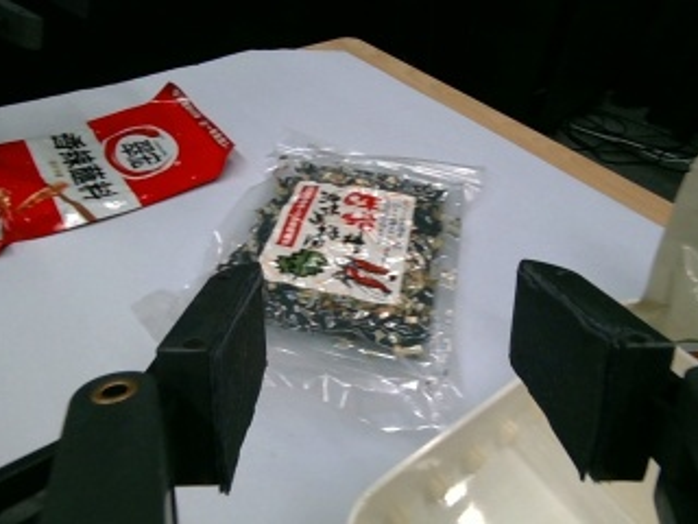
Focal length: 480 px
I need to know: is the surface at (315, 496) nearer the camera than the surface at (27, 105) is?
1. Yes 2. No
1. Yes
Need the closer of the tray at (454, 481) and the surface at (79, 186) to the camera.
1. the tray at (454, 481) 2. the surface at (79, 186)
1. the tray at (454, 481)
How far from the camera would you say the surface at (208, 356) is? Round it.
3 inches
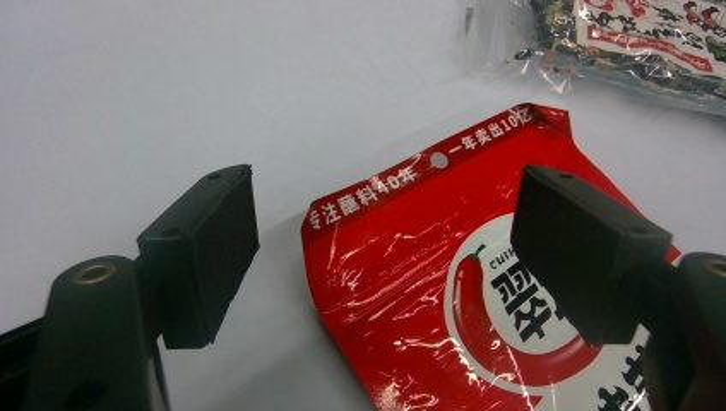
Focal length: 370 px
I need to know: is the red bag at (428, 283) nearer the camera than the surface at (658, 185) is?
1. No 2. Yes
2. Yes
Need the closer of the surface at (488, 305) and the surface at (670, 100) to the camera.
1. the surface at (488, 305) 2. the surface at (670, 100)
1. the surface at (488, 305)
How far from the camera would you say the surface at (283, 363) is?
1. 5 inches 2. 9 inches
1. 5 inches
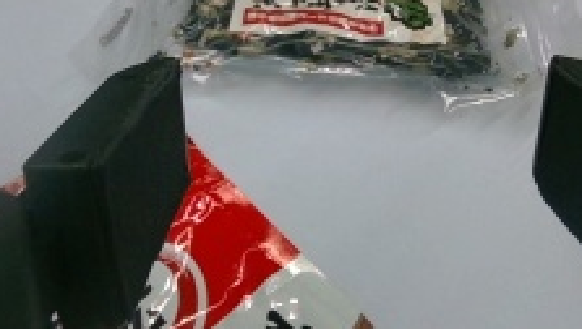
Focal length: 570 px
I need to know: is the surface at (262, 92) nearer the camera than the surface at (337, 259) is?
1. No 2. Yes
1. No
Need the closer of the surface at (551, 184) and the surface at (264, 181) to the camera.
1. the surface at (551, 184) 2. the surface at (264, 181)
1. the surface at (551, 184)
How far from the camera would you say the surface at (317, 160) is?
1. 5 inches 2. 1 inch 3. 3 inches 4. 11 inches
4. 11 inches
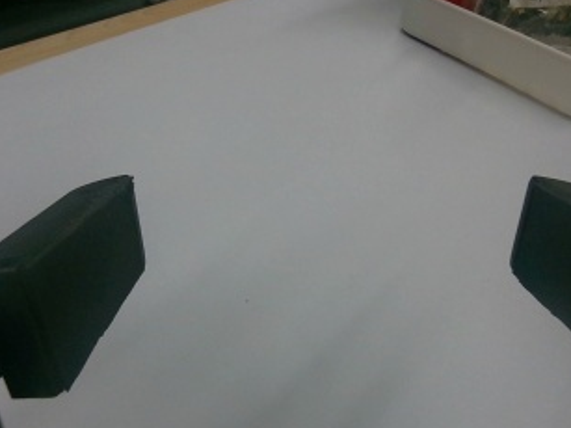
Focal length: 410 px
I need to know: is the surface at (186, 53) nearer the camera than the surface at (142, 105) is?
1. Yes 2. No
2. No
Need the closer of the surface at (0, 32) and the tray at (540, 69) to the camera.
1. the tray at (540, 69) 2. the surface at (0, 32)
1. the tray at (540, 69)
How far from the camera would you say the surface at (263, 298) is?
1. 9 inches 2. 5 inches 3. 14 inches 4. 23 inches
1. 9 inches
